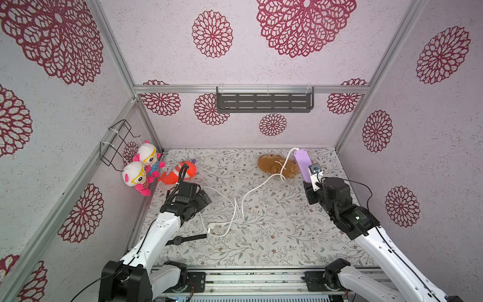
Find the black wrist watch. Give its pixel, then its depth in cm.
(178, 240), 86.1 cm
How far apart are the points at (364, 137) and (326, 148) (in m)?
0.261
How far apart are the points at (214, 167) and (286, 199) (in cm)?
46.3
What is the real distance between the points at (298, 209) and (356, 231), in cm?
49.2
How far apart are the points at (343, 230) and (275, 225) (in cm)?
43.5
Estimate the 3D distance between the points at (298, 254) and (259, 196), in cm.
33.3
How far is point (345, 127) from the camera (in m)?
1.143
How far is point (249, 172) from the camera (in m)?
1.125
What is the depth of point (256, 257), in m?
0.823
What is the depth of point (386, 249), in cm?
44.8
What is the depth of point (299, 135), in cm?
121.4
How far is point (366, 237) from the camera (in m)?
0.466
